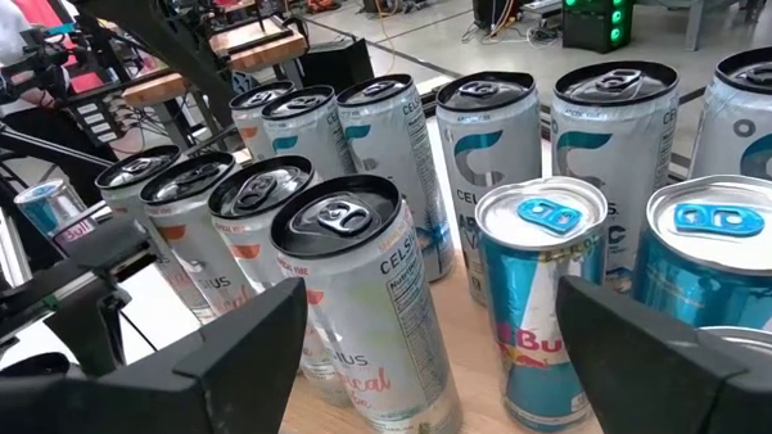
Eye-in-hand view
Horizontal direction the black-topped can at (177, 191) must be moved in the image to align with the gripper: right.
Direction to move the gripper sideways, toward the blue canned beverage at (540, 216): right.
